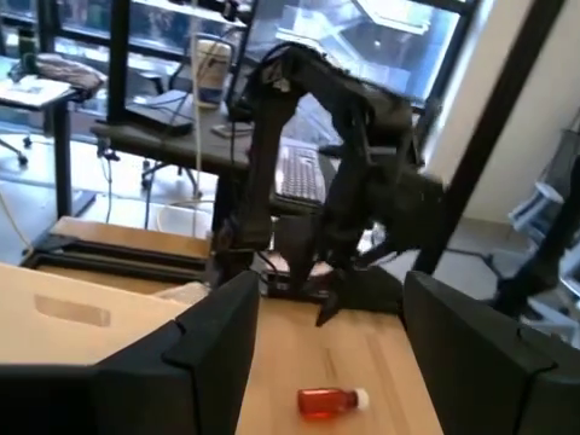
Q1. Which is closer to where the photo was taken from, the red tube located at column 331, row 402 or the point at column 529, row 348?
A1. The point at column 529, row 348.

Q2. Tell me the distance between the camera and the point at column 520, row 238. [centimetres] Roughly is fine. Write numbers in words.
A2. Three hundred seventy-one centimetres.

Q3. Under 20 centimetres from the camera, the tub located at column 4, row 303? (Y/N)
A3. N.

Q4. Give the depth of the point at column 440, row 103 relative to the camera. [centimetres] Roughly is fine. Write numbers in words.
A4. Three hundred forty-five centimetres.

Q5. How far does the camera sit from the point at column 366, row 157, in centimetres? Roughly is fine. Write numbers in words.
A5. Forty-three centimetres.

Q6. How far is the point at column 288, row 166 from me, looking through this camera, in centimetres? Roughly is fine. Write numbers in words.
A6. One hundred twenty-two centimetres.

